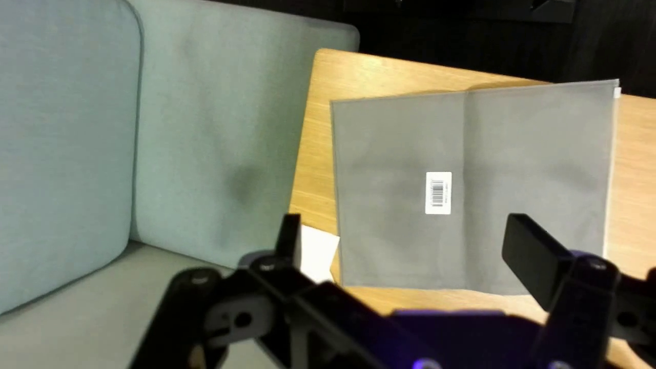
Q1. Work out how far the grey pouch at x=492, y=169 is from the camera's viewpoint. Use cm. No need to be exact.
A1. 48 centimetres

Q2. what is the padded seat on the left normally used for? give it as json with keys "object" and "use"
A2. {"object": "padded seat", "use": "sitting on"}

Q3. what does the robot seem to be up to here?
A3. the open gripper seems to be reaching toward the flat grey pouch, perhaps to pick it up.

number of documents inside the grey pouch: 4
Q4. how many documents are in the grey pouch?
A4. there are 4 documents in the grey pouch.

Q5. Need depth of the barcode label at x=438, y=192 from the camera. Use cm. No need to be exact.
A5. 50 centimetres

Q6. Estimate, in the real 3D scene, the distance from point x=630, y=285 to the grey pouch at x=492, y=169. Use cm. No need to be exact.
A6. 39 centimetres

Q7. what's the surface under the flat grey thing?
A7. it's lying on a light wooden tabletop.

